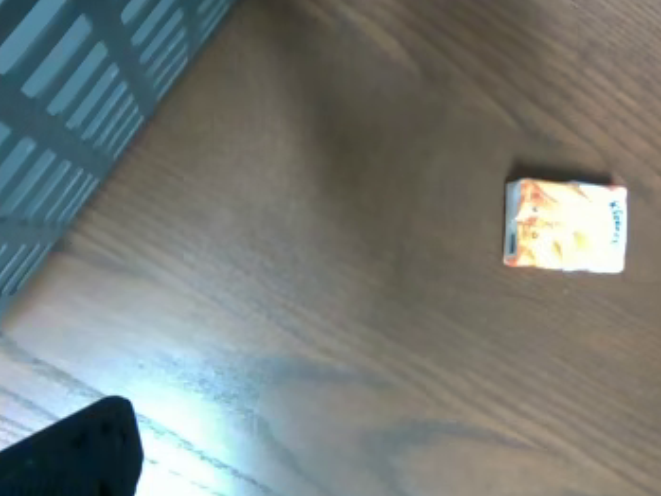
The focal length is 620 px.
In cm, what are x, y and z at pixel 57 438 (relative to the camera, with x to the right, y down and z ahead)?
(-3.5, 2.4, 8.7)

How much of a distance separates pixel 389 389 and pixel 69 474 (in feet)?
0.978

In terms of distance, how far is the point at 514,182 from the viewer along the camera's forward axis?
0.363 m

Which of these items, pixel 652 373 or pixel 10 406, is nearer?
pixel 10 406

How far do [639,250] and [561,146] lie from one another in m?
0.089

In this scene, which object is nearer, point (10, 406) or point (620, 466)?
point (10, 406)

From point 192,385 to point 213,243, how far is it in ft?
0.262

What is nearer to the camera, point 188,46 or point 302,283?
point 188,46

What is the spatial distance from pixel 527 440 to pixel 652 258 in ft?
0.486

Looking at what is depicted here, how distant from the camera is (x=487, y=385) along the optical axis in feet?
1.240

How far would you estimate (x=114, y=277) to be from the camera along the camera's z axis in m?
0.363

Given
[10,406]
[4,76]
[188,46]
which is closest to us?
[4,76]

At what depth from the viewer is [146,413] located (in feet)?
1.186

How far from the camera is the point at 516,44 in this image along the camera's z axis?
1.273 ft

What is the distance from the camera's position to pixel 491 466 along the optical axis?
376 millimetres

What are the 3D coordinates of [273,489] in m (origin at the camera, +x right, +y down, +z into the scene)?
(-0.030, 0.137, 0.365)

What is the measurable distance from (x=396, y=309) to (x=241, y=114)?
14.8 cm

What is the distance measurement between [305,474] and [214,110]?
0.217 metres

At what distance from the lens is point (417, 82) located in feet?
1.252

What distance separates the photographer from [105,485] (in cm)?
9.7

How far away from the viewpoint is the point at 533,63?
0.389 m

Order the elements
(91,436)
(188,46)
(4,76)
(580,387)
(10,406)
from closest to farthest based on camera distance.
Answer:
(91,436) → (4,76) → (188,46) → (10,406) → (580,387)

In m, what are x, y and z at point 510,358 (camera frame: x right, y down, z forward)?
(0.114, 0.070, 0.380)
